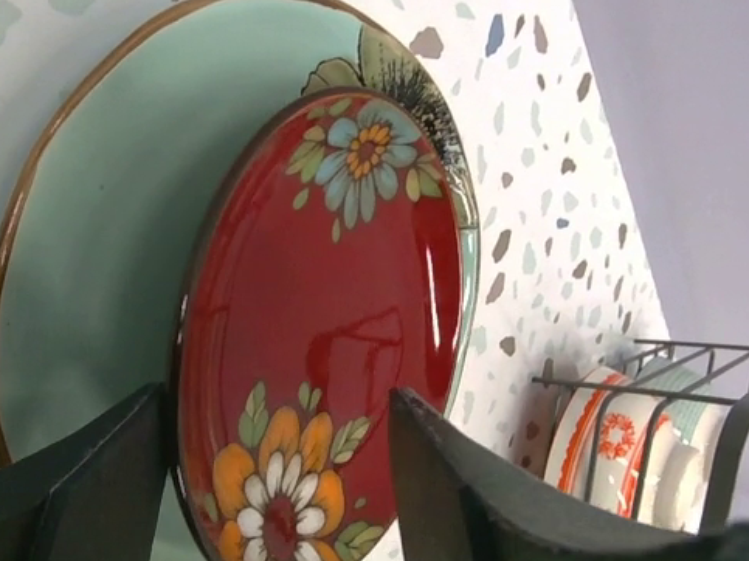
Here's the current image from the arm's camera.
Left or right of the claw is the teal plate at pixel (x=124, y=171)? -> The answer is left.
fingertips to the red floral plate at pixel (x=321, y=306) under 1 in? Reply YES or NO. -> NO
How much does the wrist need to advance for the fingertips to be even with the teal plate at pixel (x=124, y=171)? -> Close to 0.047 m.
